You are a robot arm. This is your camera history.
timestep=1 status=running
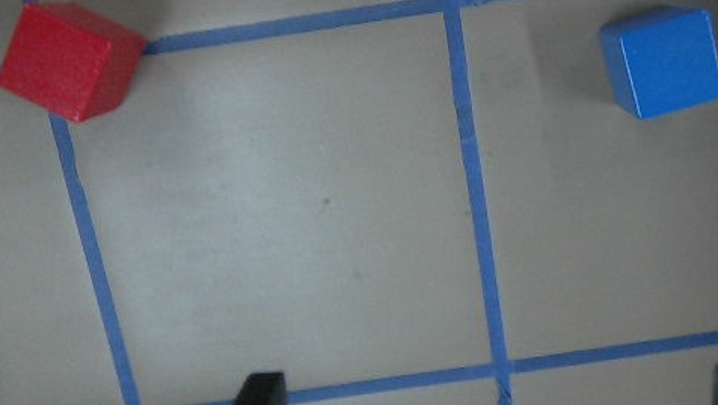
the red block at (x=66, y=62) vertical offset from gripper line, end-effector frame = up: 7.4 cm
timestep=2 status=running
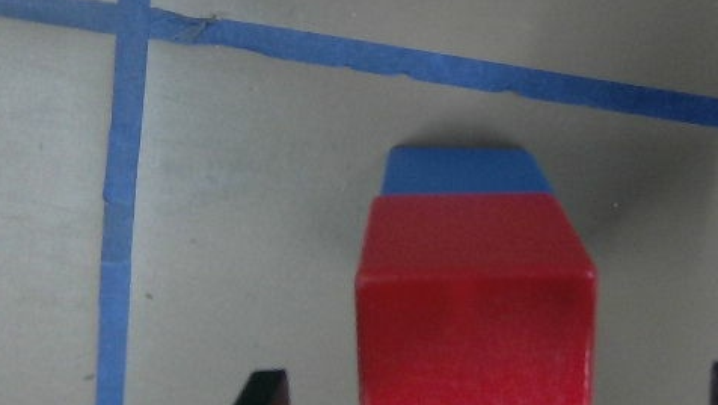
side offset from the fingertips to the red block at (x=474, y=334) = left: 0.6 cm
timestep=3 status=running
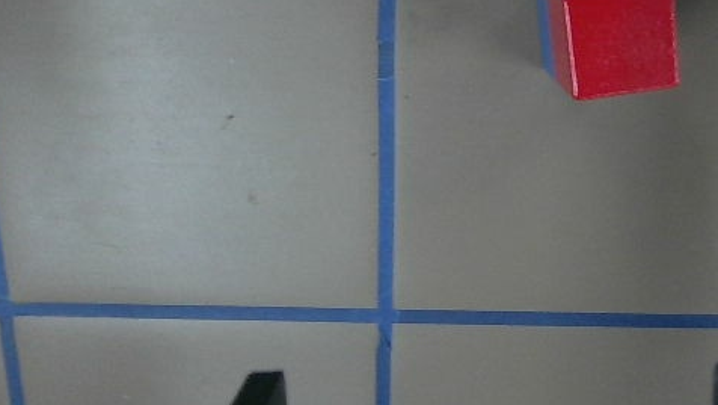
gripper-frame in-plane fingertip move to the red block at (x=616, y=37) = right: 6.6 cm; up: 8.6 cm
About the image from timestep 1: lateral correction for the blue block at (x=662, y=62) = right
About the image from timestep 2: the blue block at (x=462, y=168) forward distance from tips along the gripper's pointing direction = 5.9 cm
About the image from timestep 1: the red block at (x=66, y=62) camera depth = 37.3 cm
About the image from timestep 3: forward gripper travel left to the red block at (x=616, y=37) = 16.7 cm
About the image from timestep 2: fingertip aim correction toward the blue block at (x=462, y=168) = left: 0.7 cm; up: 4.2 cm
